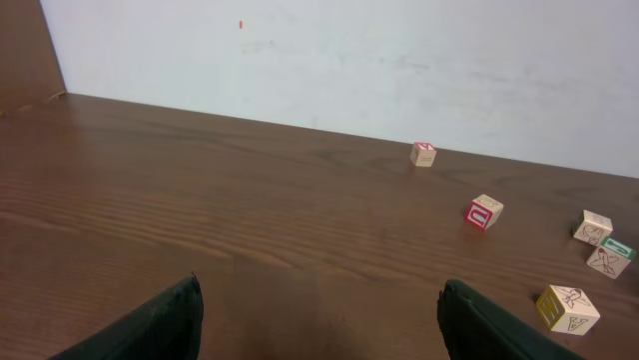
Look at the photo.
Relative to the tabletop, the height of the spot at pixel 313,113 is 3.1 cm.
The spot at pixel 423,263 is 0.0 cm above the tabletop.
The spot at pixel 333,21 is 19.1 cm above the tabletop.
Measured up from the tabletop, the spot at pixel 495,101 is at 10.2 cm.
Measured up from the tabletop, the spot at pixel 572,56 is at 18.9 cm.
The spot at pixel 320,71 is 11.0 cm above the tabletop.
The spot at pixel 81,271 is 0.0 cm above the tabletop.
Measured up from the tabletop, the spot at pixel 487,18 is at 22.4 cm.
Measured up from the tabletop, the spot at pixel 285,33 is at 16.2 cm.
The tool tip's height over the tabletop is 16.8 cm.
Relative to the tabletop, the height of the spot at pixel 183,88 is 4.3 cm.
